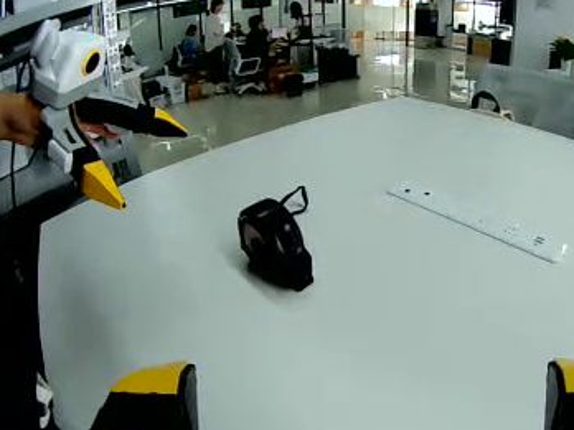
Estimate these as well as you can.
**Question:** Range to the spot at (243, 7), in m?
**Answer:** Roughly 5.54 meters

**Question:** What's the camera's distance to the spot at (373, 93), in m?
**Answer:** Roughly 4.20 meters

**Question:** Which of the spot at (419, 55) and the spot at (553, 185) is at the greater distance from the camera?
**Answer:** The spot at (419, 55)

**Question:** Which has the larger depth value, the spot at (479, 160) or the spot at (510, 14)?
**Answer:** The spot at (510, 14)

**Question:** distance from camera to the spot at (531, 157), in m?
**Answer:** Roughly 0.62 meters

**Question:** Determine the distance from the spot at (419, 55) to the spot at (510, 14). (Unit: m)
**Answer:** Roughly 1.75 meters

